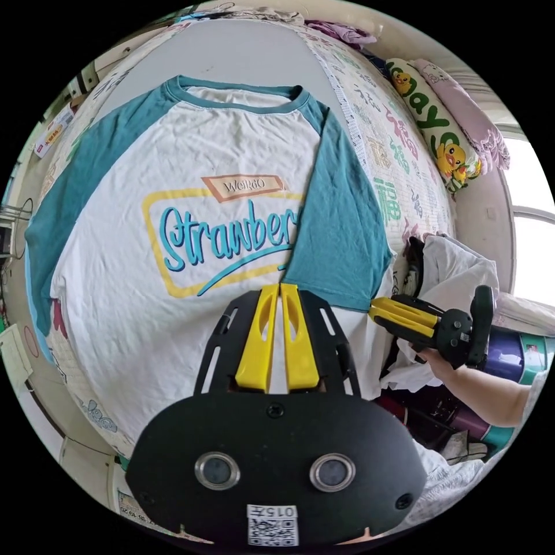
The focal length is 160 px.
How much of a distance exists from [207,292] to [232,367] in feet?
0.362

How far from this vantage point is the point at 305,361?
6.9 centimetres

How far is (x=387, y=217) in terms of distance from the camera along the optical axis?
28.5cm

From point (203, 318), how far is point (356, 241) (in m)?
0.233

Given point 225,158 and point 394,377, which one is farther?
point 394,377

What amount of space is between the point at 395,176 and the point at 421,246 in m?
0.190

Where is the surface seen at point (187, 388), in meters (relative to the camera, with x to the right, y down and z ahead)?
(-0.114, 0.129, 0.154)

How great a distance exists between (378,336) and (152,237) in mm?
421

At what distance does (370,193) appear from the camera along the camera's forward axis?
0.753 ft

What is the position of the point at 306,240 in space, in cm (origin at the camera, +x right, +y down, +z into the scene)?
(3.2, -5.2, 19.4)

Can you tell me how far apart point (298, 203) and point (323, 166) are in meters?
0.079

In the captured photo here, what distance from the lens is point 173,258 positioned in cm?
14.0

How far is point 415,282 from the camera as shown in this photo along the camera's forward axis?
0.323m

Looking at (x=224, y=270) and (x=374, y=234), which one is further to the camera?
(x=374, y=234)

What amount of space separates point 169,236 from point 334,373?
17.6 centimetres

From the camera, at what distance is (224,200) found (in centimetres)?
15.3

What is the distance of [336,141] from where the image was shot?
0.644 feet

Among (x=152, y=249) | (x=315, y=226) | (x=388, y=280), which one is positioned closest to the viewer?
(x=152, y=249)

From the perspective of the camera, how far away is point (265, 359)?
70mm

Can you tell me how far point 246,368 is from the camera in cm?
6.5

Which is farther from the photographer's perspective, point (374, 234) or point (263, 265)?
point (374, 234)

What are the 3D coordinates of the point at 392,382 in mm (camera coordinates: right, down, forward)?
(334, 296, 358)

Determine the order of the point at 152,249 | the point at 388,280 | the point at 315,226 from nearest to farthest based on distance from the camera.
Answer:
the point at 152,249 → the point at 315,226 → the point at 388,280
